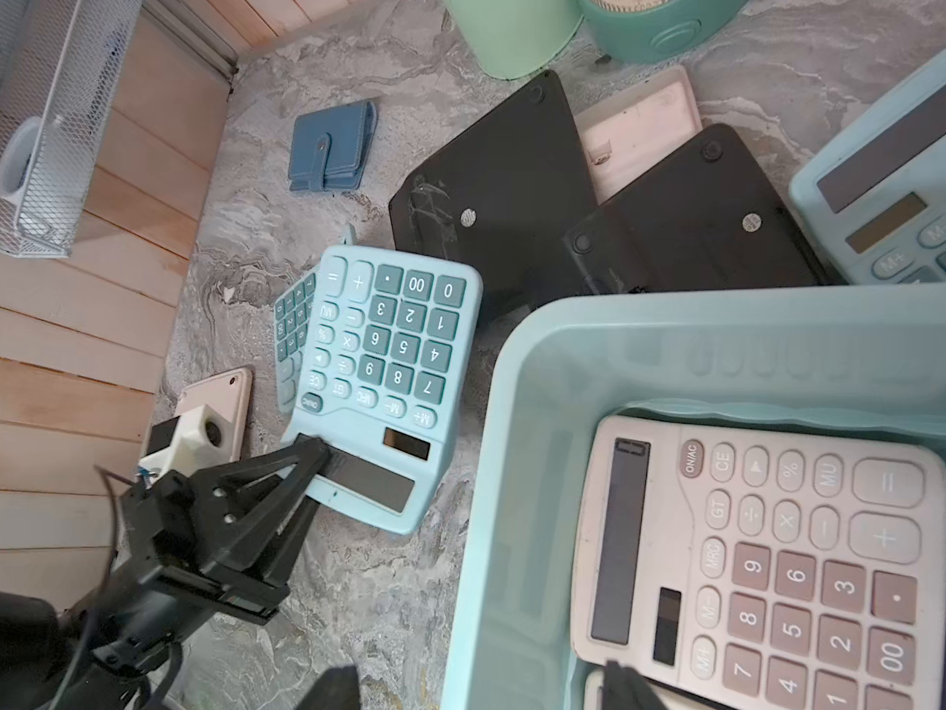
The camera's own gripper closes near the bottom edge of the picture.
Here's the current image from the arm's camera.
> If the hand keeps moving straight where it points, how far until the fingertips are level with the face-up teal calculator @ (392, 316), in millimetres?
226 millimetres.
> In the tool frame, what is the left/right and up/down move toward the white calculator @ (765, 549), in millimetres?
Right: 128 millimetres, then down: 63 millimetres.
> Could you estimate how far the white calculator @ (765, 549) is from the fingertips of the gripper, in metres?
0.181 metres.
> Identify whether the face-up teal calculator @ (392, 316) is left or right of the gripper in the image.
Left.
